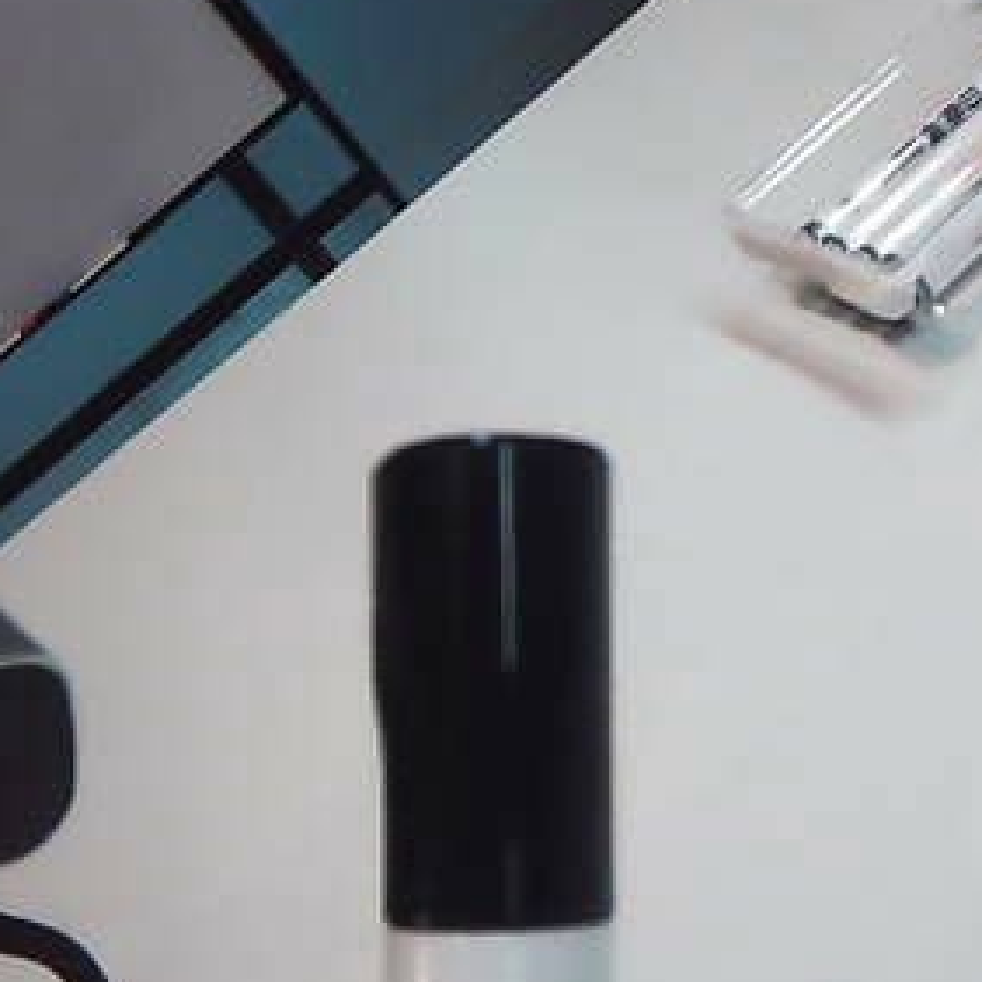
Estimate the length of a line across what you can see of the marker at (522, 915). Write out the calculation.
True span ~ 1.4 cm
Opposite edges: (387, 916), (606, 915)
Apparent span = sqrt((606 - 387)**2 + (916 - 915)**2) = 219 px
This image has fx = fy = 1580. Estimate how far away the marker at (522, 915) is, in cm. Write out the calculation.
Distance = focal length * true span / apparent span = 1580 * 1.4 / 219 = 10.1 cm
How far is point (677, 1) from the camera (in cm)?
73.2
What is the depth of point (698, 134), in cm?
59.5
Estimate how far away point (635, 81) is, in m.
0.682
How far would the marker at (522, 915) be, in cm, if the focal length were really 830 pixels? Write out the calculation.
Distance = focal length * true span / apparent span = 830 * 1.4 / 219 = 5.3 cm
